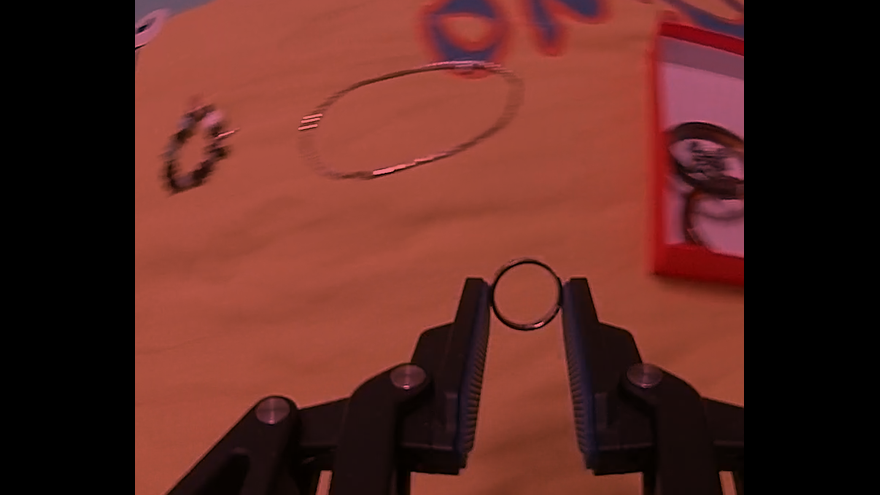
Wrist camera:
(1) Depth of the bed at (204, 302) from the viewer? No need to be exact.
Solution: Roughly 0.24 m from the viewpoint.
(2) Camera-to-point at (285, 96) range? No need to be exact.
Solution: It's about 0.31 m away.
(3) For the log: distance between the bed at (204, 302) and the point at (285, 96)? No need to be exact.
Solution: Somewhere around 0.16 m.
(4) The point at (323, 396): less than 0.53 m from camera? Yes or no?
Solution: yes
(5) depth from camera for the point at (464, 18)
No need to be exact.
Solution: Depth: 0.34 m.
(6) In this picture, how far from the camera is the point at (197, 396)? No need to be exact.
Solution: About 0.22 m from the camera.
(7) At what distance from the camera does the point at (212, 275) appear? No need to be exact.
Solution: It's 0.25 m away.
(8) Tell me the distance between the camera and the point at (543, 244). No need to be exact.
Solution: It's roughly 0.25 m from the lens.
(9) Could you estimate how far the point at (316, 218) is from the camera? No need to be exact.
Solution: Maybe 0.26 m.
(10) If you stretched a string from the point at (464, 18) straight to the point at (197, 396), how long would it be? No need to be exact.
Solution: Close to 0.34 m.
